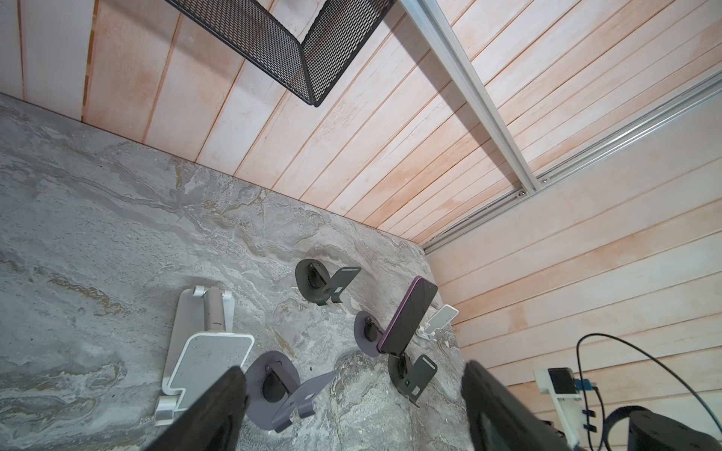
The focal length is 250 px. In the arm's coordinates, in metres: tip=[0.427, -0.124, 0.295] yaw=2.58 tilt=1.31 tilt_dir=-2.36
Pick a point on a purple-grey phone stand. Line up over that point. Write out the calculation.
Purple-grey phone stand: at (276, 392)
Where the gripper would land: below the image
Offset right in the image ~ 0.110 m
Offset up in the image ~ 0.065 m
Image right, in the arm's axes = (cos(yaw), sin(yaw)) = (cos(2.58), sin(2.58)) = (-0.846, 0.533)
Image up, in the arm's axes = (-sin(yaw), cos(yaw)) = (-0.533, -0.846)
Move = offset right * image right + offset up * image up = 0.110 * (-0.846, 0.533) + 0.065 * (-0.533, -0.846) = (-0.128, 0.004) m
Target = tip + move = (0.427, -0.124) + (-0.128, 0.004) = (0.299, -0.120) m
Distance to move = sqrt((-0.128)**2 + 0.004**2) = 0.128 m
Already lined up (within 0.02 m)? 0.128 >= 0.02, so no
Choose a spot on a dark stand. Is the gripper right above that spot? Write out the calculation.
Dark stand: at (327, 288)
Where the gripper would land: below the image
Offset right in the image ~ 0.148 m
Offset up in the image ~ 0.208 m
Image right, in the arm's axes = (cos(yaw), sin(yaw)) = (cos(2.58), sin(2.58)) = (-0.846, 0.533)
Image up, in the arm's axes = (-sin(yaw), cos(yaw)) = (-0.533, -0.846)
Move = offset right * image right + offset up * image up = 0.148 * (-0.846, 0.533) + 0.208 * (-0.533, -0.846) = (-0.236, -0.097) m
Target = tip + move = (0.427, -0.124) + (-0.236, -0.097) = (0.191, -0.221) m
Distance to move = sqrt((-0.236)**2 + (-0.097)**2) = 0.255 m
Lined up (within 0.02 m)? 0.255 >= 0.02, so no
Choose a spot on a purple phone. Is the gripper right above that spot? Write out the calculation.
Purple phone: at (410, 314)
Where the gripper would land: below the image
Offset right in the image ~ 0.295 m
Offset up in the image ~ 0.190 m
Image right, in the arm's axes = (cos(yaw), sin(yaw)) = (cos(2.58), sin(2.58)) = (-0.846, 0.533)
Image up, in the arm's axes = (-sin(yaw), cos(yaw)) = (-0.533, -0.846)
Move = offset right * image right + offset up * image up = 0.295 * (-0.846, 0.533) + 0.190 * (-0.533, -0.846) = (-0.351, -0.004) m
Target = tip + move = (0.427, -0.124) + (-0.351, -0.004) = (0.076, -0.128) m
Distance to move = sqrt((-0.351)**2 + (-0.004)**2) = 0.351 m
Lined up (within 0.02 m)? 0.351 >= 0.02, so no
